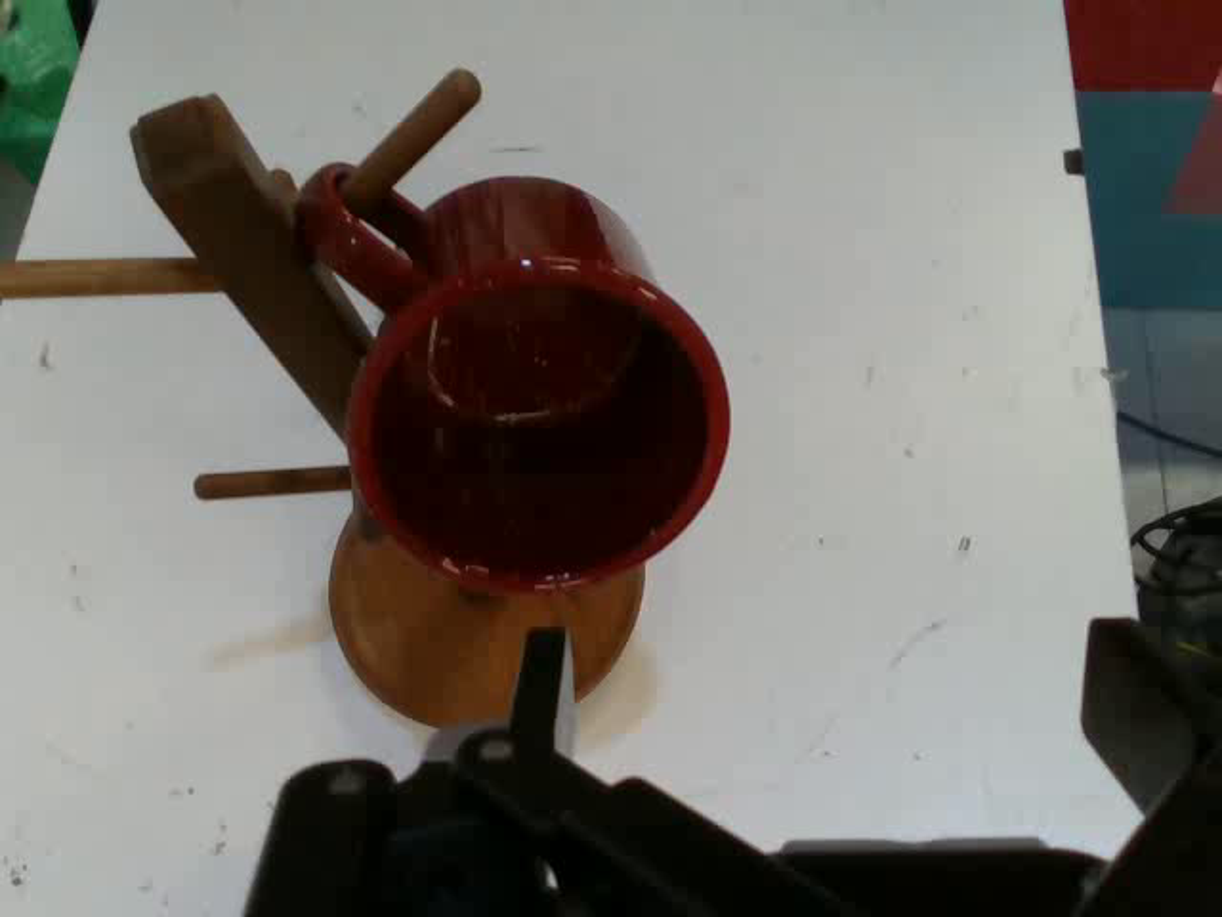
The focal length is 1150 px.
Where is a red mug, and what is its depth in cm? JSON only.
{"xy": [541, 402], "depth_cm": 39.1}
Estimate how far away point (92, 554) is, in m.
0.59
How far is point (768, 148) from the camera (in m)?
0.64
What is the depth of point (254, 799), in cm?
52.0
